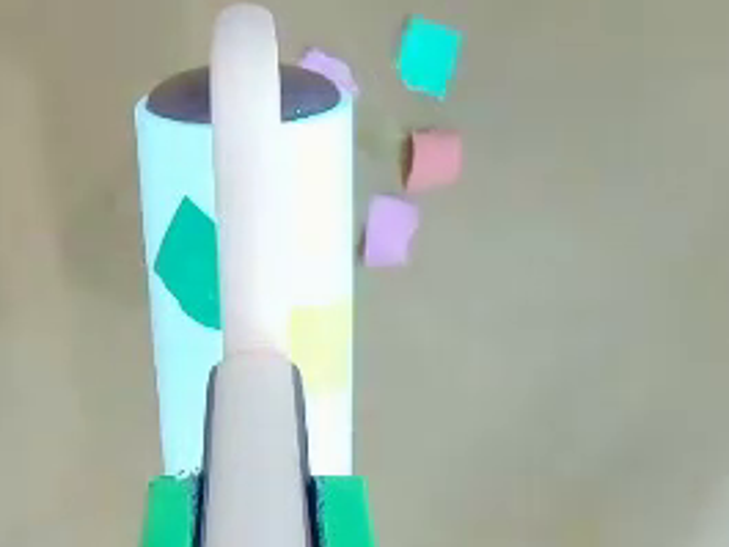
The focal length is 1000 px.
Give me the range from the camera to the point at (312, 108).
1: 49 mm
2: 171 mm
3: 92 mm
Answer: 2
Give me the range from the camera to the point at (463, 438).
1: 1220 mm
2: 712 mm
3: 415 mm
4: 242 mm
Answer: 3
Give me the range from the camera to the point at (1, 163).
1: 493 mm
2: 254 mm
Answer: 2
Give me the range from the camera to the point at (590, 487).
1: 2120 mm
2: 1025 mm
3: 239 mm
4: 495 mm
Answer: 4
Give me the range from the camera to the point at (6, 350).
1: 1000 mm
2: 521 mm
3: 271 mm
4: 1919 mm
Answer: 3
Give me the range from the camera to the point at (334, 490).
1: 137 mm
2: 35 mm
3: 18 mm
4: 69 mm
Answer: 1
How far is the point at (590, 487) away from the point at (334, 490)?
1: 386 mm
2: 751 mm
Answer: 1
